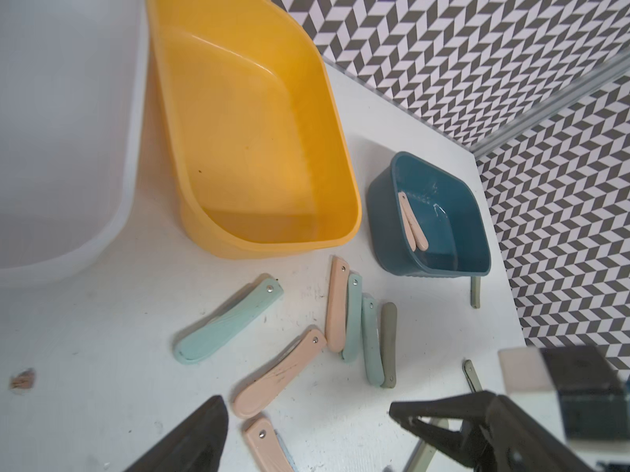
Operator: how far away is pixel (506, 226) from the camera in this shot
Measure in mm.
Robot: Somewhere near 689mm.
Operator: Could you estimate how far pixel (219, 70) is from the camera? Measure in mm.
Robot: The depth is 304mm.
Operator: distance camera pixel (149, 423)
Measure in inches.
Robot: Looks like 7.5in.
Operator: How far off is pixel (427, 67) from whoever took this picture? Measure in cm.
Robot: About 49.7cm.
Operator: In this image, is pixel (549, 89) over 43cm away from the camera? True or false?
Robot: True
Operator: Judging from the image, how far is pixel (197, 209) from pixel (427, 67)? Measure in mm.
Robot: About 514mm apart.
